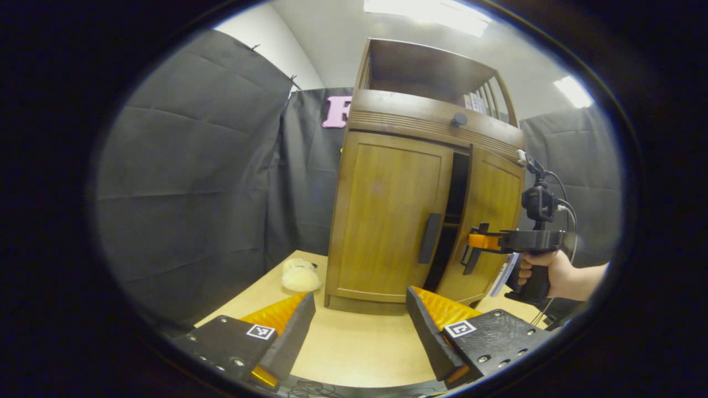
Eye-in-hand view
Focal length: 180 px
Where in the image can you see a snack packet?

snack packet not found

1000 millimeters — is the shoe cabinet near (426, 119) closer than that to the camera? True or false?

true

